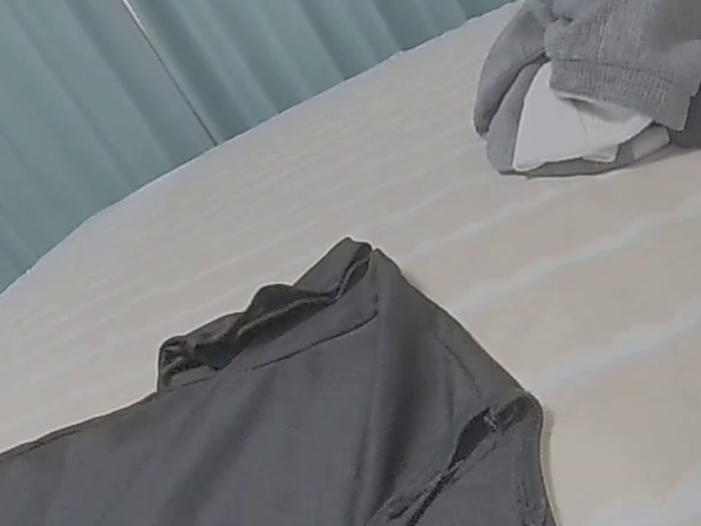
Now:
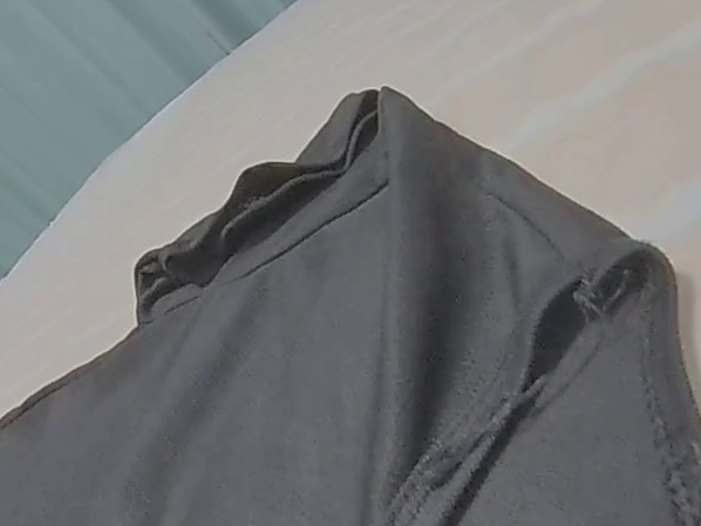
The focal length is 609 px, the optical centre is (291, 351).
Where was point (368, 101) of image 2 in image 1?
[361, 250]
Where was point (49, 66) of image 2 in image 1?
[46, 119]
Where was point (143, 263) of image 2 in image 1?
[168, 344]
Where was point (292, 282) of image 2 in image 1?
[295, 380]
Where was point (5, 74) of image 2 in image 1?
[2, 118]
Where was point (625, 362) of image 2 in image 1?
[507, 457]
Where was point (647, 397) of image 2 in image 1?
[516, 477]
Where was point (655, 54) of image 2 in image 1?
[566, 259]
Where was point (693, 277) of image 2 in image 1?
[553, 414]
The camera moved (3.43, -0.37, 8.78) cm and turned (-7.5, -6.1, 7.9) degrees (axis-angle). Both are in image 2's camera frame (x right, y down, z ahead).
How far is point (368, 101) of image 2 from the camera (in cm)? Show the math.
Same point in image 1: (361, 250)
Lens distortion: too large to triangulate
Depth by eye ≈ 26.7 cm
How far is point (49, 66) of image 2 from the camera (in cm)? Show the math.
Same point in image 1: (46, 119)
Lens distortion: too large to triangulate
Depth by eye ≈ 173.0 cm
